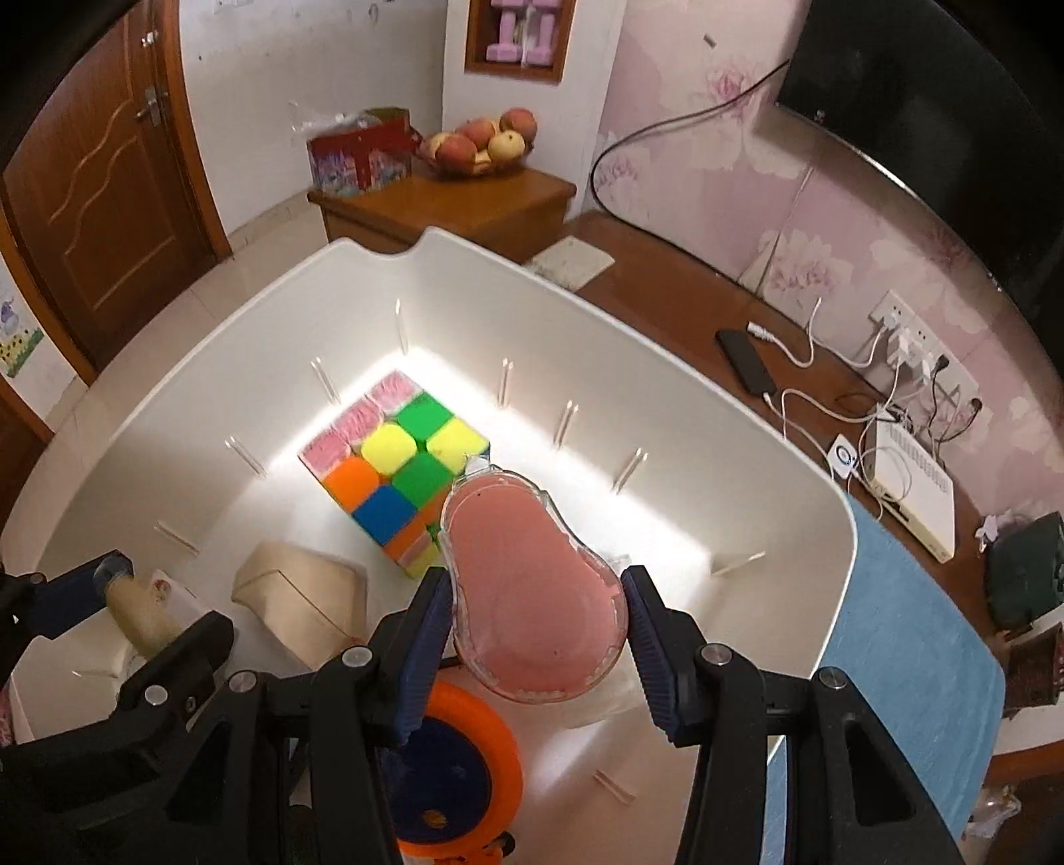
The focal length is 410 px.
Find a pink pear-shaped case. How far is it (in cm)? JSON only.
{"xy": [532, 586], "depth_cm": 10.2}
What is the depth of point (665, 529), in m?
0.194
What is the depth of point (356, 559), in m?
0.174
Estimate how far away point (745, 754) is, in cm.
4.5
